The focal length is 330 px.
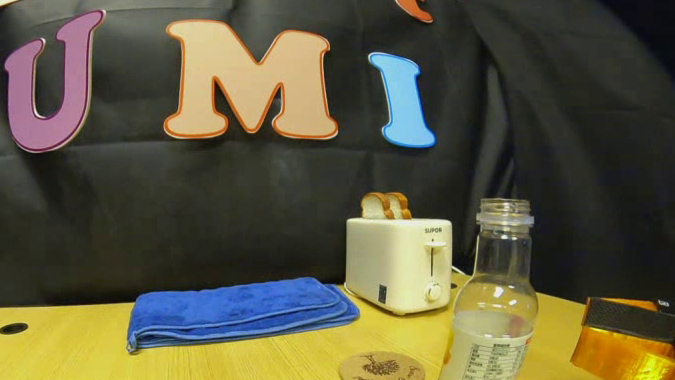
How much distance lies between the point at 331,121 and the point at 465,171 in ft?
1.23

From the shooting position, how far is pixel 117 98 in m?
0.48

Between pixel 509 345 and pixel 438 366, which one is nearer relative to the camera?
pixel 509 345

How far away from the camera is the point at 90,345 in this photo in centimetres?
27.2

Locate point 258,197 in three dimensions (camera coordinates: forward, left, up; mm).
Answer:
(584, 146, -14)

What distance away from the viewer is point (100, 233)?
0.46 m

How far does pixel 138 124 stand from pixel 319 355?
0.53 m

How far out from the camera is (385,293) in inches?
18.85

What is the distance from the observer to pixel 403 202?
0.56m

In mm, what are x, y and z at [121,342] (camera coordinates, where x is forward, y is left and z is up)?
(301, 278, -219)

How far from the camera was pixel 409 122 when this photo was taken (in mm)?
732

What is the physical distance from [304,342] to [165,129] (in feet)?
1.54

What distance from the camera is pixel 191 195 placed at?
1.749ft

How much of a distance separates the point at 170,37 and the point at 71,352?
666 millimetres

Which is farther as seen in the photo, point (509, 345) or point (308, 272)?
point (308, 272)

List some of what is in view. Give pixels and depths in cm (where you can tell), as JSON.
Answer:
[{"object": "water bottle", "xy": [484, 338]}, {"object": "white toaster", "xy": [400, 264], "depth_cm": 46.4}, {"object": "round cork coaster", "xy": [381, 372], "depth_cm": 27.1}, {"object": "folded blue towel", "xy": [238, 310], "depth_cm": 42.9}]

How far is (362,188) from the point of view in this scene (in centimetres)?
67.3
